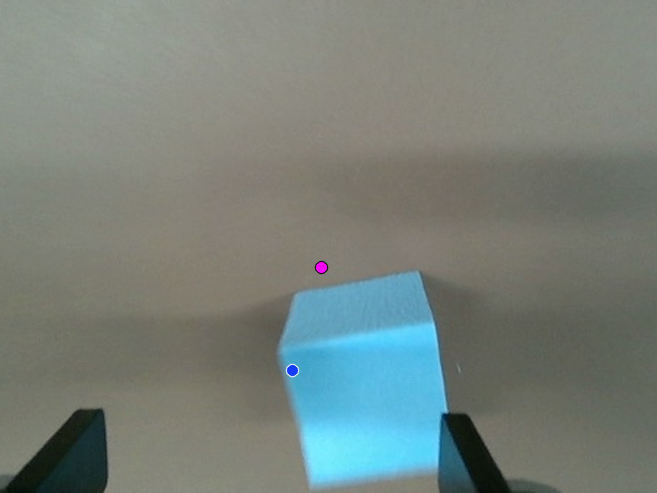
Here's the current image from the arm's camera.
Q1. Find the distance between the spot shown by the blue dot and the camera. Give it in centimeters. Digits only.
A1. 21.3

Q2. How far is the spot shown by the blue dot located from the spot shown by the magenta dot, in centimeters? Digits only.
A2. 6.4

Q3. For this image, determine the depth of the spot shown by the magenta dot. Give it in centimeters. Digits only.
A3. 26.5

